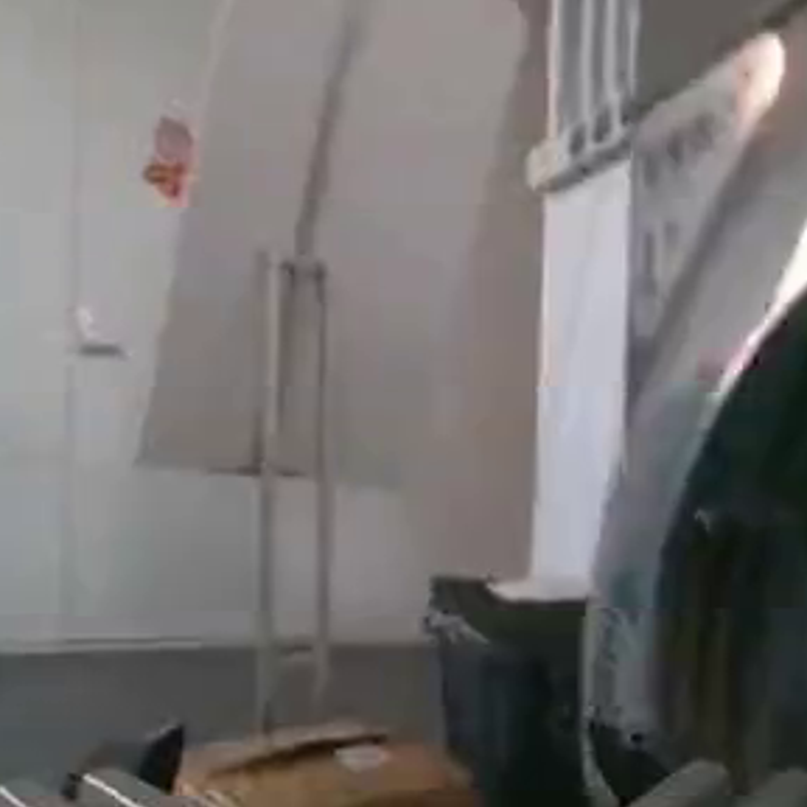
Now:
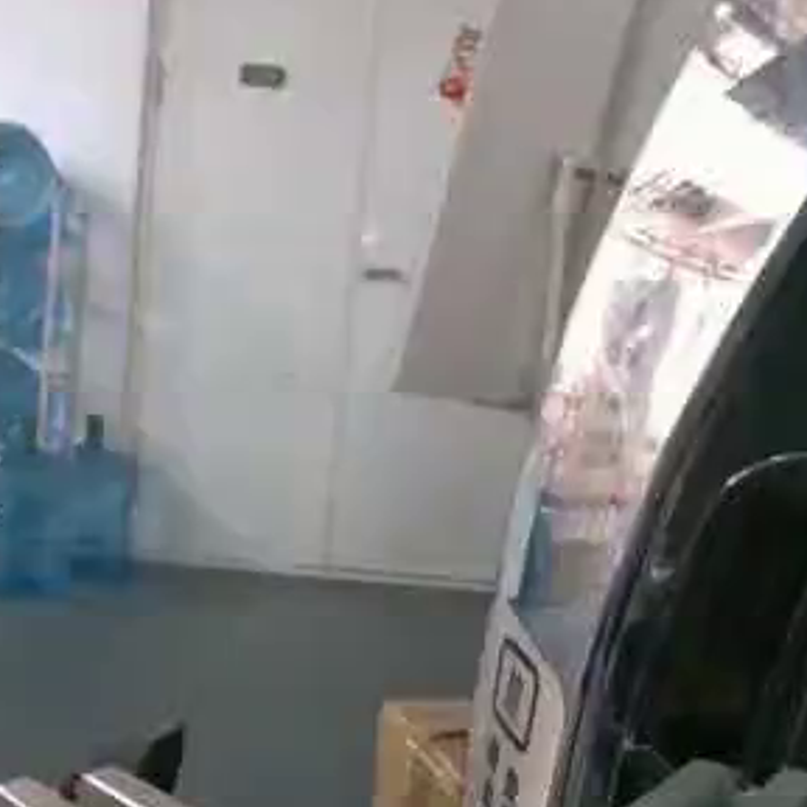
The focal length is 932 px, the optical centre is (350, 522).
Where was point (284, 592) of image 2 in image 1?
[25, 674]
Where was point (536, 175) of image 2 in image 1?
[246, 265]
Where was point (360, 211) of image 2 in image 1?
[74, 290]
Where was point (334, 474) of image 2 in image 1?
[68, 550]
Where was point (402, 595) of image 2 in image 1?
[147, 663]
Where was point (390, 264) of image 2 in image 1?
[109, 341]
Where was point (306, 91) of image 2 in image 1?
[10, 173]
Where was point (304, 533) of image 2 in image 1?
[41, 612]
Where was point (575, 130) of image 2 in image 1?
[276, 226]
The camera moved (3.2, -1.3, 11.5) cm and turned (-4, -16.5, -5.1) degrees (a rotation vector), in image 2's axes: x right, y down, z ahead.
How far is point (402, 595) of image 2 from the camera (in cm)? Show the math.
Same point in image 1: (147, 663)
Lens distortion: small
Without the rotation = (147, 663) rotated by (4, 16.5, 5.1) degrees = (410, 588)
Disparity in x = 410 − 402 = 8 px, too small to triangulate
Depth by eye ≈ 305.6 cm
